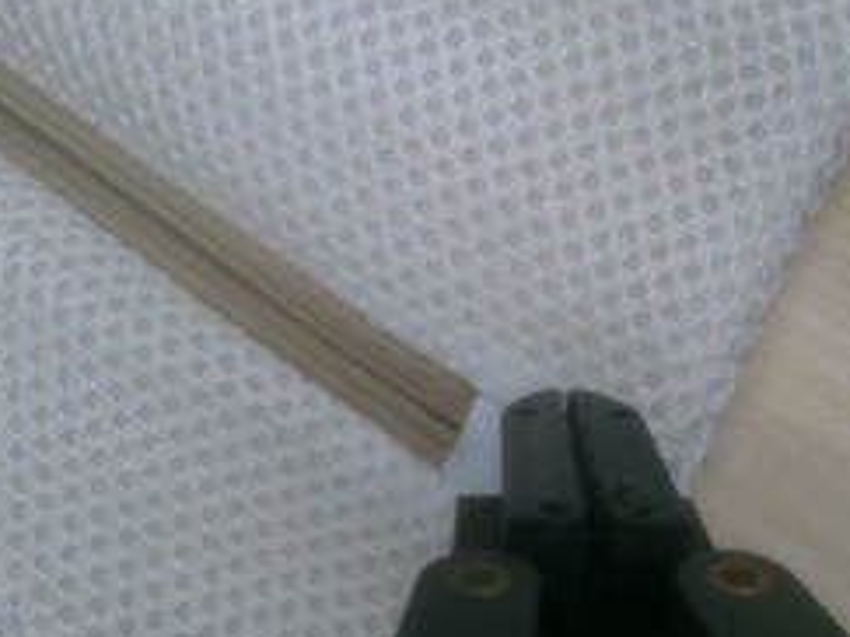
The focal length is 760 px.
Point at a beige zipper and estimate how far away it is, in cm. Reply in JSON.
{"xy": [386, 379], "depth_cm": 10.2}
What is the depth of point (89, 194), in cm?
11.9
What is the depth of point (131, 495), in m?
0.10
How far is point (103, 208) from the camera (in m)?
0.12
